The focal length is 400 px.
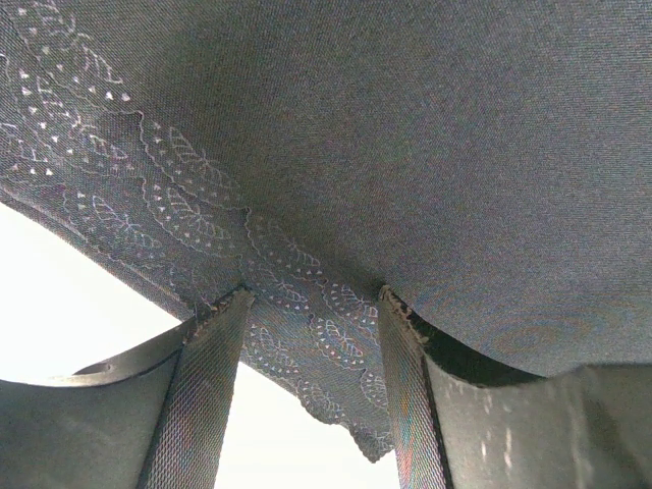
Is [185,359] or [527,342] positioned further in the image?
[527,342]

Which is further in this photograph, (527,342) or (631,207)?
(527,342)

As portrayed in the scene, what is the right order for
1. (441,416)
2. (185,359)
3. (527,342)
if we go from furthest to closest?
(527,342) → (185,359) → (441,416)

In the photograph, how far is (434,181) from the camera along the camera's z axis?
4.68 inches

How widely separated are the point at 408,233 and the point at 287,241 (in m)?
0.04

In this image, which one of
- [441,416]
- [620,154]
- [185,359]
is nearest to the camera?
[441,416]

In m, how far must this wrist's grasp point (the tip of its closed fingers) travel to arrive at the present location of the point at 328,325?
0.01

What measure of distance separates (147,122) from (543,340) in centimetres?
15.9

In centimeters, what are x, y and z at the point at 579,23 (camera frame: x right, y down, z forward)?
(6.0, -5.3, 9.4)

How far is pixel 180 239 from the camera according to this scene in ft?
0.41

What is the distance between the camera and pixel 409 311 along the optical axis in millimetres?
117

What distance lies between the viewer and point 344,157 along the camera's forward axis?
113 mm

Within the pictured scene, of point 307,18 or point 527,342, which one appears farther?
point 527,342

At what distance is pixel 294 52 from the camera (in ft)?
0.32

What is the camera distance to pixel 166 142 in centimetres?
10.9

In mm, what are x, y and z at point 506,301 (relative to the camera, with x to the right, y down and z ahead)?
(66, 19, 146)

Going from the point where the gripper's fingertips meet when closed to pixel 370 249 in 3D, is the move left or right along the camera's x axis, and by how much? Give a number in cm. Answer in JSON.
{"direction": "right", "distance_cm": 2.1}

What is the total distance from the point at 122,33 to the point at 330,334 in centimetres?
11.6

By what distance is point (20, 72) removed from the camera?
0.10 m

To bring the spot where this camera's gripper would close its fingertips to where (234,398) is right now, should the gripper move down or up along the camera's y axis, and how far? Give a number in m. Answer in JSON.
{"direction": "down", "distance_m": 0.057}

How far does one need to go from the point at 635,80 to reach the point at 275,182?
3.88 inches

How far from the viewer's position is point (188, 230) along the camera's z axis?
0.410ft

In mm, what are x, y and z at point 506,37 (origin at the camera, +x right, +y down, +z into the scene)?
(44, -51, 96)

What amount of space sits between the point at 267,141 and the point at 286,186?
15mm

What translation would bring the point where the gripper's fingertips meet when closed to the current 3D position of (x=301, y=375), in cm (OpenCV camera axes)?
(-0.5, 3.7, 2.0)

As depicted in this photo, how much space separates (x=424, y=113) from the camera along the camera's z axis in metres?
0.11

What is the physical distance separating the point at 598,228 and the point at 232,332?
12.3 cm
